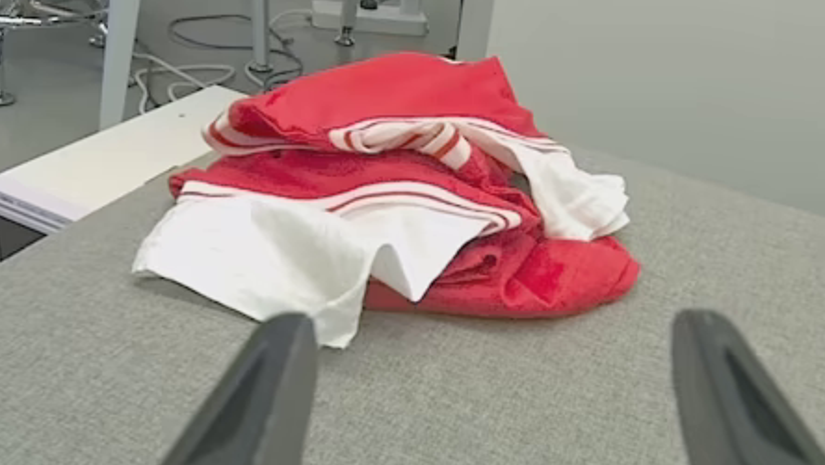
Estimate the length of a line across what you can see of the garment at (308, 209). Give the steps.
Physical span ≈ 18.4 cm
Edge pixels: (154, 231), (582, 170)
Span in the image = √((582 − 154)² + (231 − 170)²) = 432 px
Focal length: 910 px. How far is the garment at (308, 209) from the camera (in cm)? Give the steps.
Distance = focal length × physical span / span in the image = 910 × 18.4 / 432 = 38.8 cm
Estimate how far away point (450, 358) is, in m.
0.344
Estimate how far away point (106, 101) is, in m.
1.206
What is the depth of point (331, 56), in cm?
173.8
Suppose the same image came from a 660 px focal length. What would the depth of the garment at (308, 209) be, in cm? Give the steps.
Distance = focal length × physical span / span in the image = 660 × 18.4 / 432 = 28.1 cm
